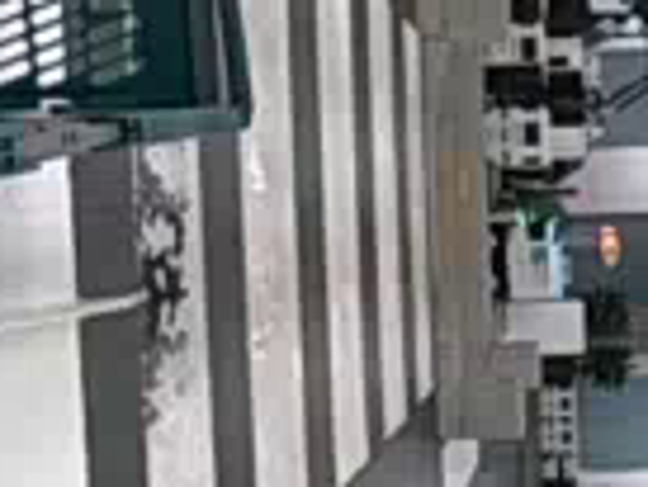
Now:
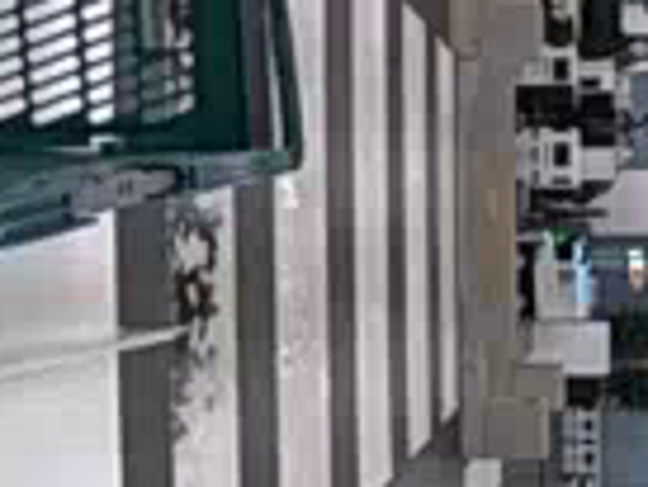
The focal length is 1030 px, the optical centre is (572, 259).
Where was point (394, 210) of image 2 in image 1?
[364, 191]
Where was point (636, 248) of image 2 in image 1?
[608, 226]
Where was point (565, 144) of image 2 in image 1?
[534, 123]
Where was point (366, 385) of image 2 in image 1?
[340, 367]
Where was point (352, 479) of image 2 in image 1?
[328, 461]
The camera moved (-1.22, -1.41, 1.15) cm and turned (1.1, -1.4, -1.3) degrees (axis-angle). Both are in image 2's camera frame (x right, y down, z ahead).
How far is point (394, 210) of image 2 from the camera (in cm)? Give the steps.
In image 1: (364, 191)
Lens distortion: small
With the camera's turn undone = (364, 191) rotated by (-1.1, 1.4, 1.3) degrees = (392, 207)
Shift in y = 207 − 210 = -3 px, too small to triangulate
Depth by eye ≈ 475.6 cm
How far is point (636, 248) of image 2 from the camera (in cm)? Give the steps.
In image 1: (608, 226)
Lens distortion: small
With the camera's turn undone = (608, 226) rotated by (-1.1, 1.4, 1.3) degrees = (634, 247)
Shift in x = 634 − 636 = -2 px, too small to triangulate
Depth by eye ≈ 1409.4 cm
